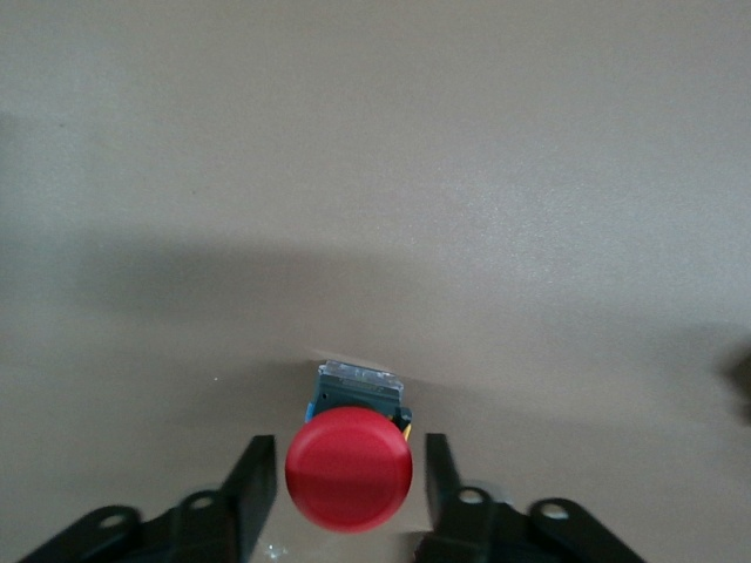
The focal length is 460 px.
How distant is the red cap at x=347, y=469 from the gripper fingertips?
roughly 3.1 cm
